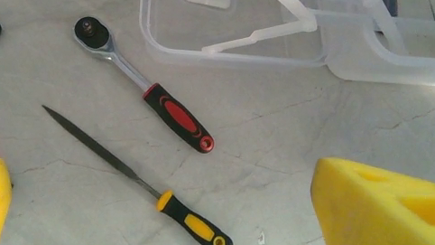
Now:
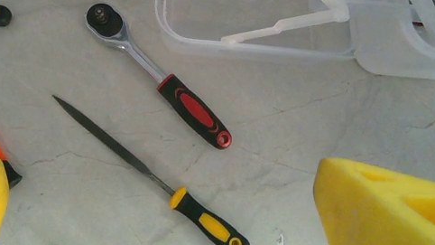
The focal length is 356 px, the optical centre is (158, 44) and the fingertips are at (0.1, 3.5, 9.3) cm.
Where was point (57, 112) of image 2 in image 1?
[46, 121]
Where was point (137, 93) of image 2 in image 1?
[123, 102]
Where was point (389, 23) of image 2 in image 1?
[354, 32]
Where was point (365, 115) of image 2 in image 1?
[338, 118]
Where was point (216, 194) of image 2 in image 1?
[200, 196]
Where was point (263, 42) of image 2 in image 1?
[241, 52]
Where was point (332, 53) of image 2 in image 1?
[305, 61]
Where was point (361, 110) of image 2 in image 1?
[333, 114]
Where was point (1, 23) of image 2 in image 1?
out of view
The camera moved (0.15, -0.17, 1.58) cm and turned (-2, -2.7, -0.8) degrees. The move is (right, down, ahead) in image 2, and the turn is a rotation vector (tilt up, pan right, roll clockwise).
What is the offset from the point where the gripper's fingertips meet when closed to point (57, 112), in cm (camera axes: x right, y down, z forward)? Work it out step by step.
Match in image 1: (46, 121)
Lens distortion: small
Without the rotation = (46, 121) rotated by (2, 2.7, 0.8) degrees = (64, 106)
Parallax in x = 64 - 57 = 7 px, too small to triangulate
Depth by eye ≈ 26.6 cm
Right of the camera = (x - centre x) * depth / focal length = (57 - 158) * 26.6 / 356 = -7.5 cm
Down from the camera = (y - centre y) * depth / focal length = (112 - 44) * 26.6 / 356 = 5.1 cm
From the fingertips = (right, down, depth) - fingertips = (-7.5, 5.1, 26.6) - (0.1, 3.5, 9.3) = (-7.6, 1.6, 17.3) cm
Between the fingers? no
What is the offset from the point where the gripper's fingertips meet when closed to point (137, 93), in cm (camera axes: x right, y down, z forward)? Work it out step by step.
Match in image 1: (123, 102)
Lens distortion: small
Without the rotation = (123, 102) rotated by (2, 2.7, 0.8) degrees = (139, 89)
Parallax in y = 89 - 93 = -4 px, too small to triangulate
Depth by eye ≈ 27.6 cm
Right of the camera = (x - centre x) * depth / focal length = (137 - 158) * 27.6 / 356 = -1.6 cm
Down from the camera = (y - centre y) * depth / focal length = (93 - 44) * 27.6 / 356 = 3.8 cm
From the fingertips = (right, down, depth) - fingertips = (-1.6, 3.8, 27.6) - (0.1, 3.5, 9.3) = (-1.7, 0.3, 18.3) cm
Between the fingers? no
